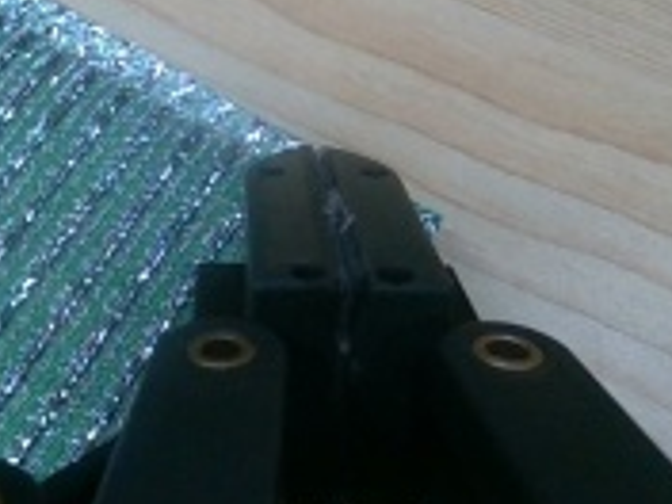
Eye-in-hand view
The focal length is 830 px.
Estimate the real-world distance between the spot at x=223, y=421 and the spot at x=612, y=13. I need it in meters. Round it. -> about 0.13 m
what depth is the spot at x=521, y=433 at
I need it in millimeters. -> about 66 mm
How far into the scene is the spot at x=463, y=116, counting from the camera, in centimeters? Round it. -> about 15 cm
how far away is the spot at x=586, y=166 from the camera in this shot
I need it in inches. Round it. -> about 6 in
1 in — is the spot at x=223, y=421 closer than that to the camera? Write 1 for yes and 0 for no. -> 0
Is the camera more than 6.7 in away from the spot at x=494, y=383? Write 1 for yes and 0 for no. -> 0
